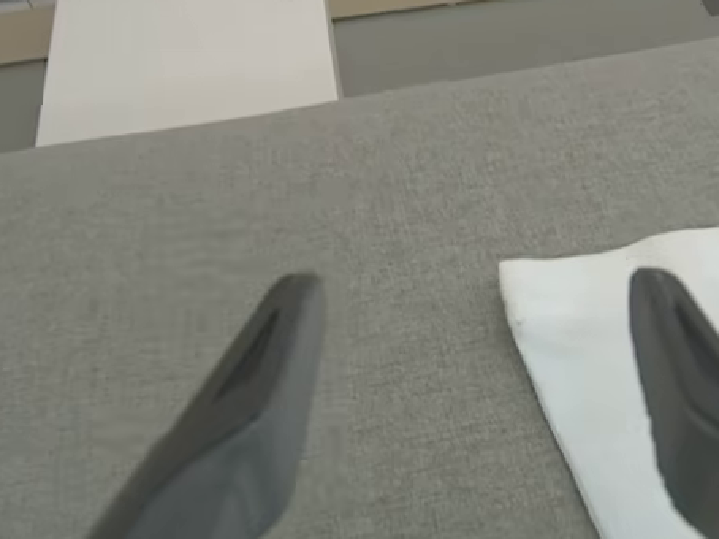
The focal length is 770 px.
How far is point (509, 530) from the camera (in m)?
0.185
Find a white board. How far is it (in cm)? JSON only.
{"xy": [187, 22], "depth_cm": 61.2}
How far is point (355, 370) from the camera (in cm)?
21.1
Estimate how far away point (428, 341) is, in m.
0.215
